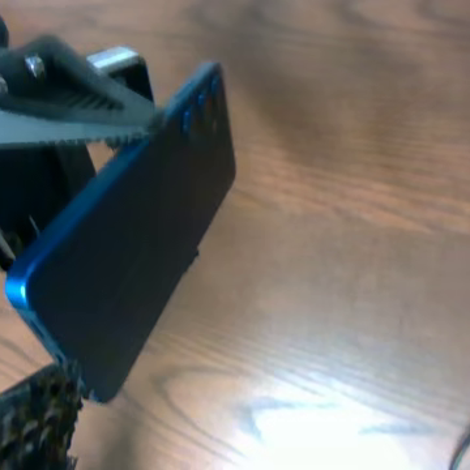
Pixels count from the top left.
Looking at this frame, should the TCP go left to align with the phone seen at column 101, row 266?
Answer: yep
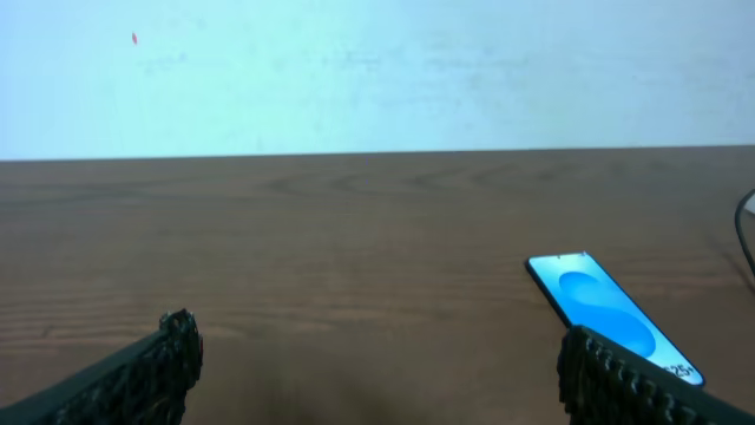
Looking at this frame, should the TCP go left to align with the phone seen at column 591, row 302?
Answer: nope
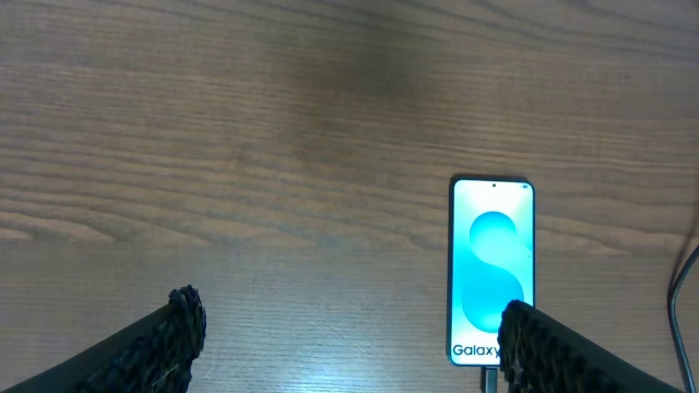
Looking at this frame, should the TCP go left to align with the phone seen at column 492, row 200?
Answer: nope
